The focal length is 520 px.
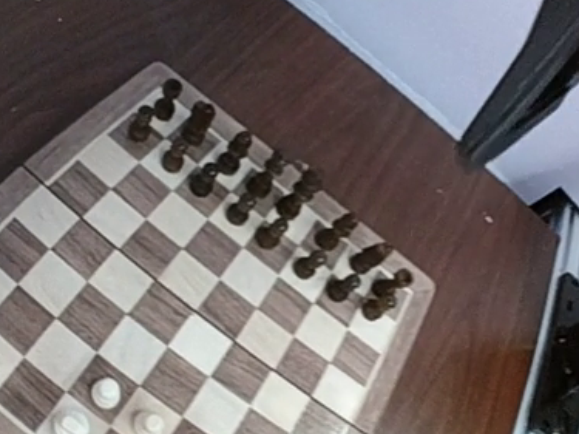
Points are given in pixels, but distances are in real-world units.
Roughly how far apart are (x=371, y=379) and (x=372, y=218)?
0.151m

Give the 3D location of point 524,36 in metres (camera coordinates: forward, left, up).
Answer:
(0.492, -0.248, 0.193)

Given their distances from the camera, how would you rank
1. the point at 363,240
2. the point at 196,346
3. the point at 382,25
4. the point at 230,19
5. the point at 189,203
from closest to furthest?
the point at 196,346 < the point at 189,203 < the point at 363,240 < the point at 230,19 < the point at 382,25

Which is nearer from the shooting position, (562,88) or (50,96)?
(562,88)

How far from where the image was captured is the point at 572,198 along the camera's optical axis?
1.979 ft

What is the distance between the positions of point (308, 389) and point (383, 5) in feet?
1.411

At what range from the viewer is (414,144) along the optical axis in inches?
20.29

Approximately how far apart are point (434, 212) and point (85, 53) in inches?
13.59

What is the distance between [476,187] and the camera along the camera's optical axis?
0.529m

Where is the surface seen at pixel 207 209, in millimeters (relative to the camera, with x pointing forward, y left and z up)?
(351, 56, 5)

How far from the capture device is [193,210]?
0.345 metres

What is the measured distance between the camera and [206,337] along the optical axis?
1.014 feet

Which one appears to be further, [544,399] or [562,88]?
[544,399]

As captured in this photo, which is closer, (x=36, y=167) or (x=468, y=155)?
(x=468, y=155)

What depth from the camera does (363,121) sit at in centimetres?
49.7

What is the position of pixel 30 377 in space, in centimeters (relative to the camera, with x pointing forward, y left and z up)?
(25.4, 14.3, -8.8)

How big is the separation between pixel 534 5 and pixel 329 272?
1.161 ft

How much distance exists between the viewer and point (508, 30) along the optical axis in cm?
49.7

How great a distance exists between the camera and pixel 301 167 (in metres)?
0.411

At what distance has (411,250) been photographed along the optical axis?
17.63 inches

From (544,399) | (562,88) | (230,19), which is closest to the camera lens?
(562,88)

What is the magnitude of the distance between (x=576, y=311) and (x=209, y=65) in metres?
0.450

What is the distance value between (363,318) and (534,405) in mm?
209
